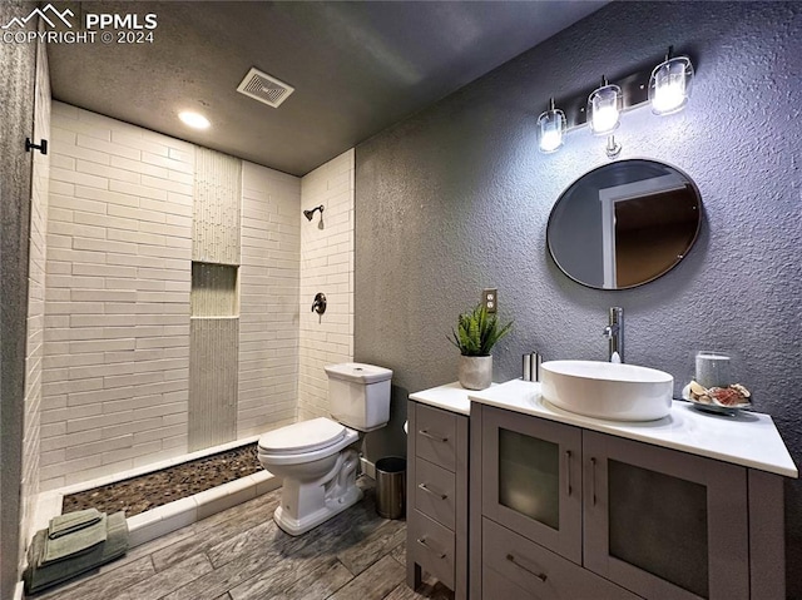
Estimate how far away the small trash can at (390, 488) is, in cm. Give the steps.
Endpoints: (390, 456), (390, 519)
Real span ≈ 37.3 cm
Apparent span = 519 - 456 = 63 px
Focal length ≈ 320 px
Depth = focal length · real span / apparent span = 320 · 37.3 / 63 = 189.5 cm
